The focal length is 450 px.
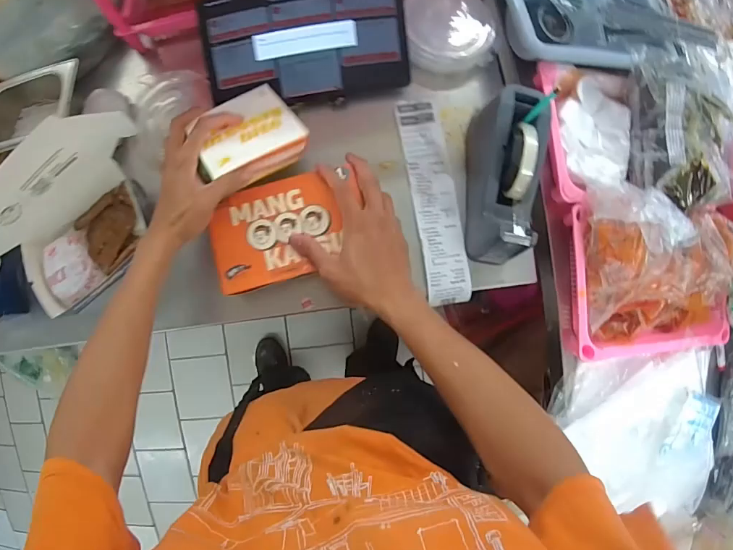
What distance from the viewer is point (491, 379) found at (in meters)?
0.374

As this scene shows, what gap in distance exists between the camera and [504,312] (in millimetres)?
1242

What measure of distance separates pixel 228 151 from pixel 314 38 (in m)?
0.187

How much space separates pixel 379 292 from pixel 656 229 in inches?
14.76

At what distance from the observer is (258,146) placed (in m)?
0.428

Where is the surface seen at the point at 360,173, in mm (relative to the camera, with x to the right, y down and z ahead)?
(-7, -111, 479)

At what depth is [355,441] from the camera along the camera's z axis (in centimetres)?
37.9

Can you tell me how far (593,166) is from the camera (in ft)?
1.701

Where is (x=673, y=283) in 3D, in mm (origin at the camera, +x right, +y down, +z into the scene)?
(393, 4, 472)

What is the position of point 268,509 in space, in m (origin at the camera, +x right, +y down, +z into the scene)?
(-0.084, 0.195, 0.330)

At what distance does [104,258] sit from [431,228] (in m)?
0.410

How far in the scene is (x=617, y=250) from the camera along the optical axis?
0.482 m

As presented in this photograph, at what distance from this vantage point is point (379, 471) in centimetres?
35.2

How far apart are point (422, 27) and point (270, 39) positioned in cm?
19.5

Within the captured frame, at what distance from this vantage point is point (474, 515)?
277mm

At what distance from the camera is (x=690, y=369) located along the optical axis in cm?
52.4
